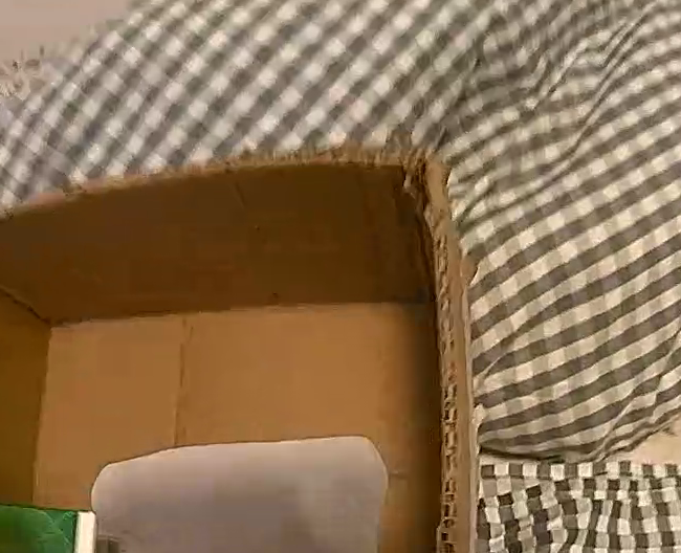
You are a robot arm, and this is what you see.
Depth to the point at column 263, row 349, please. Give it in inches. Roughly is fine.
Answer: approx. 15 in
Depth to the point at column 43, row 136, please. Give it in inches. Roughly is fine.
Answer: approx. 14 in
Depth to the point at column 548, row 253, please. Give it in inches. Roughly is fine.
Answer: approx. 14 in
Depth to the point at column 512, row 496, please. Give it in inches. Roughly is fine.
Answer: approx. 14 in
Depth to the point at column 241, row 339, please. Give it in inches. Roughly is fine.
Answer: approx. 15 in
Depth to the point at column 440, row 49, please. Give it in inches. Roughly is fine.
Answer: approx. 15 in
